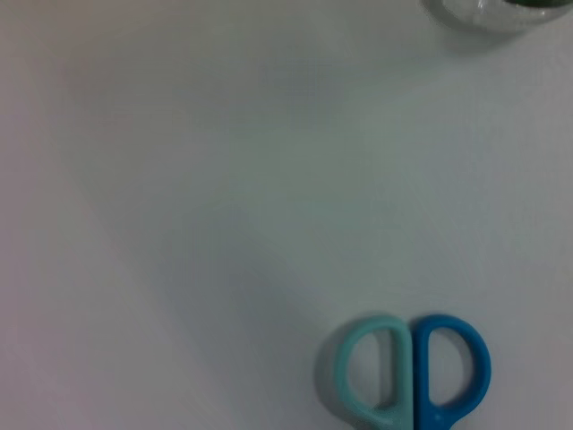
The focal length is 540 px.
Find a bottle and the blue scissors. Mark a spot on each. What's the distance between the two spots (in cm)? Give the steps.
Bottle: pixel (496, 15), depth ≈ 18.3 cm
Blue scissors: pixel (413, 411), depth ≈ 18.1 cm
Offset in the image plane ≈ 13.4 cm
Depth offset = 18.3 − 18.1 = 0.2 cm
Total distance = √(offset in the image plane² + depth offset²) = √(13.4² + 0.2²) = 13.4 cm
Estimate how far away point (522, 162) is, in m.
0.19
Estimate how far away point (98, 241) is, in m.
0.18
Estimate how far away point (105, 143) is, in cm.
18.2
